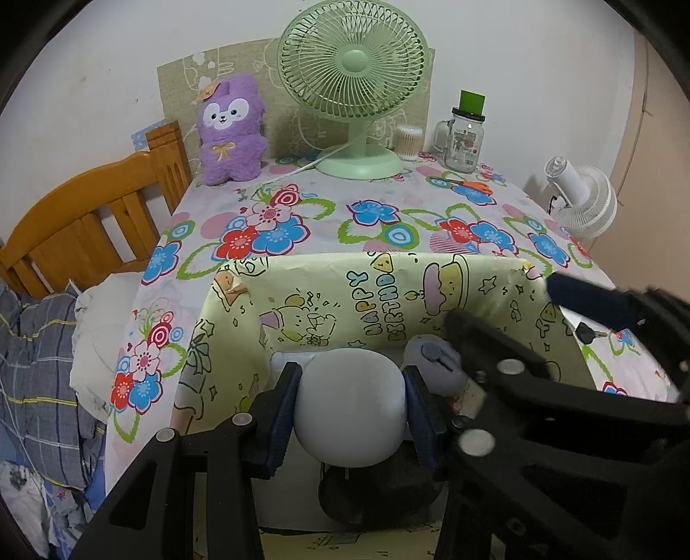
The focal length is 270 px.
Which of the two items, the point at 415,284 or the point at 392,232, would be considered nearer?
the point at 415,284

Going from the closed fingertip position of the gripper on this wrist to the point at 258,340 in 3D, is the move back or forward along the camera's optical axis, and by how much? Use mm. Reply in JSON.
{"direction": "forward", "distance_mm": 29}

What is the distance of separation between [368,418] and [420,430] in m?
0.022

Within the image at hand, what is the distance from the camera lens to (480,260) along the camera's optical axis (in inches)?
5.59

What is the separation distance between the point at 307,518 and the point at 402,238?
0.295m

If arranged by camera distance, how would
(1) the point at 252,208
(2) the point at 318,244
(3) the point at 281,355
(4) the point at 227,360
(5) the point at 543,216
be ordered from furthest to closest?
(5) the point at 543,216
(1) the point at 252,208
(2) the point at 318,244
(3) the point at 281,355
(4) the point at 227,360

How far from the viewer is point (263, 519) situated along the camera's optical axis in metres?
0.119

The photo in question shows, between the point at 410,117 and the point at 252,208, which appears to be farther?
the point at 410,117

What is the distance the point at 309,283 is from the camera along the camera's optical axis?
5.59 inches

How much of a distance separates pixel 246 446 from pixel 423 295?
0.125 m

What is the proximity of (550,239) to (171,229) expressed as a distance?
2.001 feet

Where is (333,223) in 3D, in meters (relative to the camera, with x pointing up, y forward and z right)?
(0.100, 0.328, -0.018)

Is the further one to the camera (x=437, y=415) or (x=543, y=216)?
(x=543, y=216)

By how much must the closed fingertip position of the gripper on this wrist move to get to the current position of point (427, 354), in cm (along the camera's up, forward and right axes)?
(0.3, 2.0, 4.7)

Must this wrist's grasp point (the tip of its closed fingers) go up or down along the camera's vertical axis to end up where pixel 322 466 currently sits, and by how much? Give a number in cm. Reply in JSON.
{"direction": "down", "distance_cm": 6.8}

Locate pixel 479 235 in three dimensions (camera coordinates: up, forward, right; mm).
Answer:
(90, 326, 181)

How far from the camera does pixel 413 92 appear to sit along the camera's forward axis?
29.9cm

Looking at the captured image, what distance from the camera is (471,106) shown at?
0.377 m

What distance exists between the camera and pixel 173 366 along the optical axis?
0.193 m

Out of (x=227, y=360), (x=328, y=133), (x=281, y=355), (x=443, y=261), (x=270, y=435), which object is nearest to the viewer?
(x=270, y=435)

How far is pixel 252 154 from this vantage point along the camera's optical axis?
40.4 cm

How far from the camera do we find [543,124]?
518mm

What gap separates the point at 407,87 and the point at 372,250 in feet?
0.863

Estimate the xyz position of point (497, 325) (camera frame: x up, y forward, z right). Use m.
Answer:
(-0.017, 0.170, 0.109)

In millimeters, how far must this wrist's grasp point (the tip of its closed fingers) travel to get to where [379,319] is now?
47

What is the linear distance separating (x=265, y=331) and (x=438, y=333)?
0.119 metres

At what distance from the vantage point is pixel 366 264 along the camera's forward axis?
0.453ft
